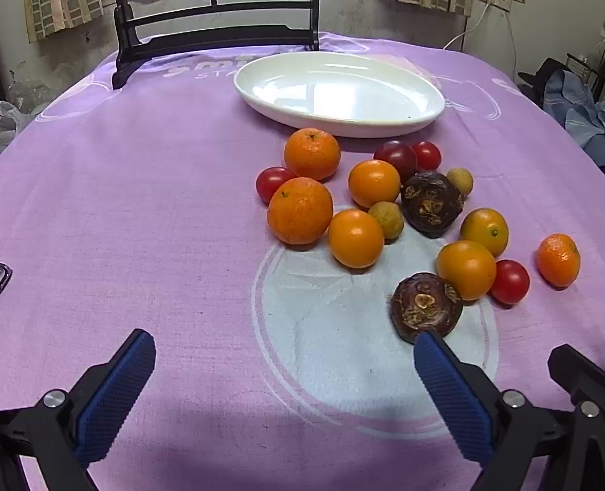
(1) Is the surface at (295,56) less than 200 millimeters out from the lens?
Solution: no
(2) How do the surface at (76,292) and the surface at (345,16) compare, which is closer to the camera?
Solution: the surface at (76,292)
(3) Need depth of the surface at (156,451) from the camera. No need to be exact.
Solution: ~121 millimeters
(4) whats closer to the camera the surface at (282,33) or the surface at (285,12)
Solution: the surface at (282,33)
(5) Checking: how far is the surface at (440,314) from the surface at (156,451)? No need to be exact.
Solution: ~165 millimeters
